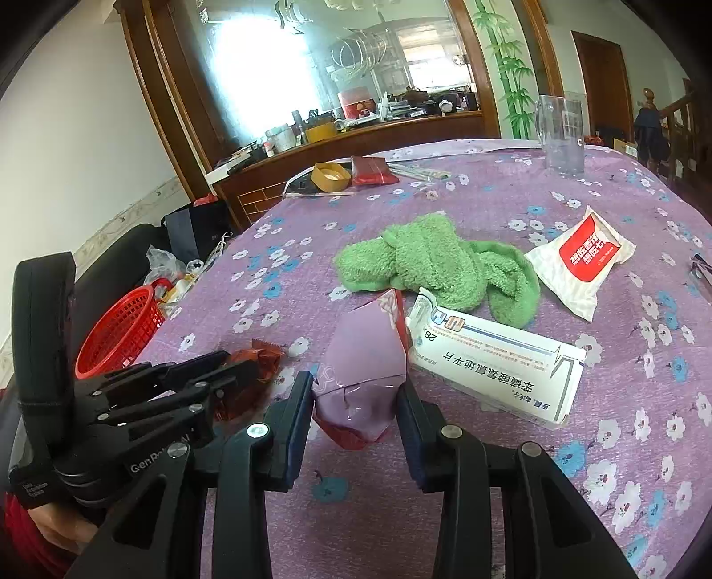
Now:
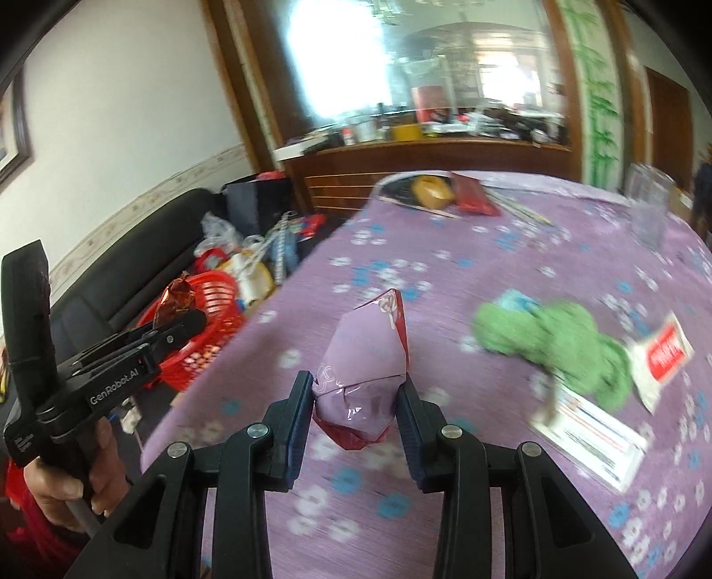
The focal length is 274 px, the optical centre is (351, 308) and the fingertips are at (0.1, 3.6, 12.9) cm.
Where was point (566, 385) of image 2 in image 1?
[437, 303]
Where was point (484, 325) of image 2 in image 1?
[342, 266]
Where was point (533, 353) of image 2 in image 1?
[395, 280]
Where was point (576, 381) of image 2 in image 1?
[450, 295]
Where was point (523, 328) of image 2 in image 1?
[371, 254]
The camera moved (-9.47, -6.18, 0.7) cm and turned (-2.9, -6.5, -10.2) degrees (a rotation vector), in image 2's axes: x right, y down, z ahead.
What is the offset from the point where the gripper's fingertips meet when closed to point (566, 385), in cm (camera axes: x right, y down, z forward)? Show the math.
In image 1: (437, 303)
Lens distortion: too large to triangulate
Depth ≈ 16.3 cm
Right of the camera ≈ 17.3 cm
Down from the camera ≈ 6.2 cm
From the fingertips = (right, down, depth) - fingertips = (17.3, 6.2, 16.3) - (0.1, 3.6, 12.9) = (17.2, 2.6, 3.4) cm
Between the fingers? no
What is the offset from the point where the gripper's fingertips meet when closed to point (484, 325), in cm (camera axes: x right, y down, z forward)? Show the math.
In image 1: (342, 266)
Lens distortion: too large to triangulate
Depth ≈ 22.4 cm
Right of the camera ≈ 12.0 cm
Down from the camera ≈ 1.6 cm
From the fingertips = (right, down, depth) - fingertips = (12.0, 1.6, 22.4) - (0.1, 3.6, 12.9) = (11.9, -2.0, 9.5) cm
Between the fingers? no
